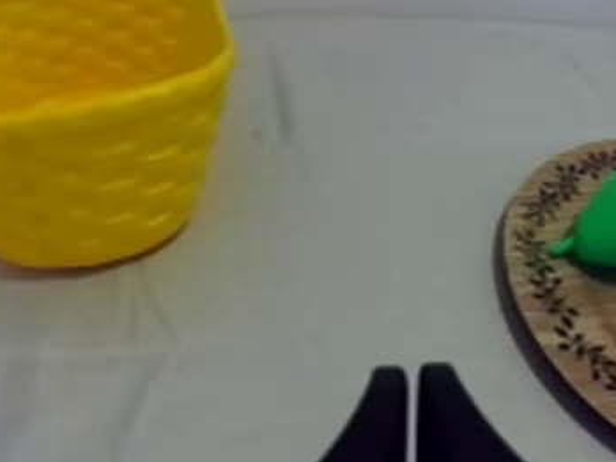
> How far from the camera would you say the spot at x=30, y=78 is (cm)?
50.1
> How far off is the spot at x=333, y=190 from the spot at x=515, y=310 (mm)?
154
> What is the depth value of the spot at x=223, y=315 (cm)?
37.9
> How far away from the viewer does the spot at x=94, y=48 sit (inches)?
20.2
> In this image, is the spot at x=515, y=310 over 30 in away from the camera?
no
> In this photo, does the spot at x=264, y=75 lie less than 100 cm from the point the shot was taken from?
yes
